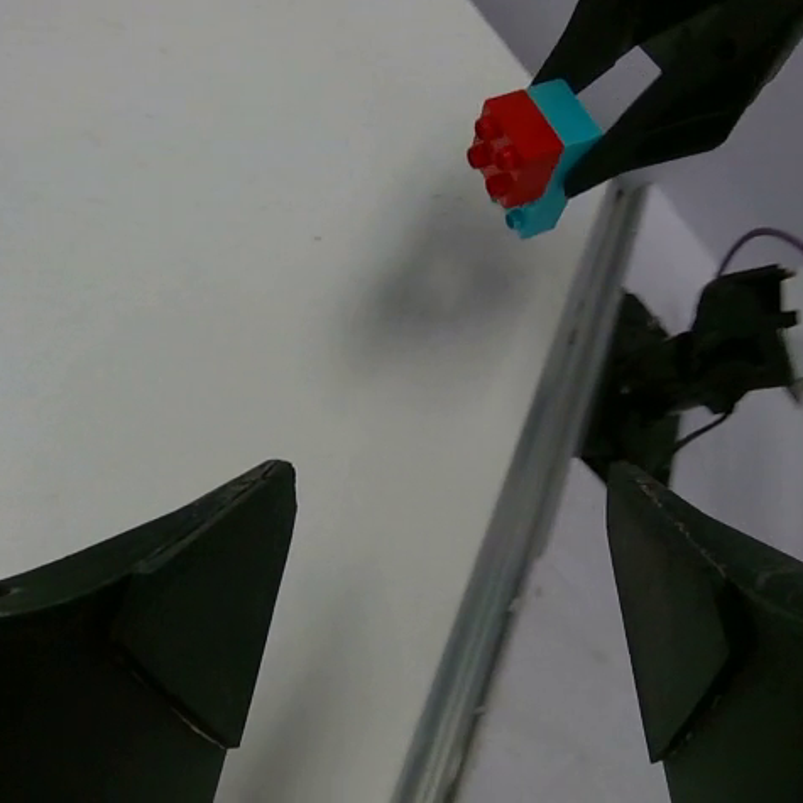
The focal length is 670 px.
the small red plastic lego brick near (514, 151) breadth (cm)	3
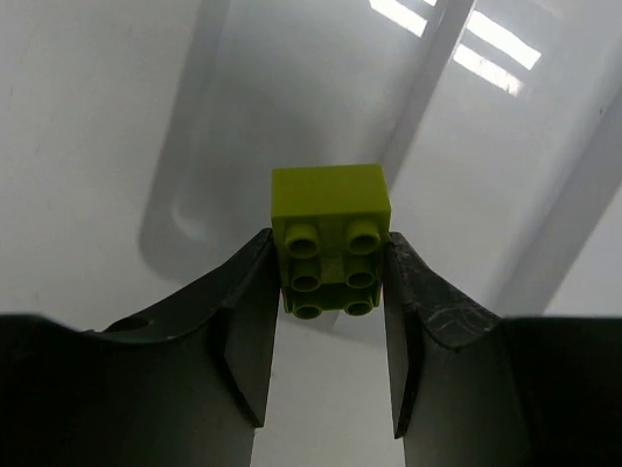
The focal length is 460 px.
the yellow-green brick near (328, 210) breadth (cm)	3
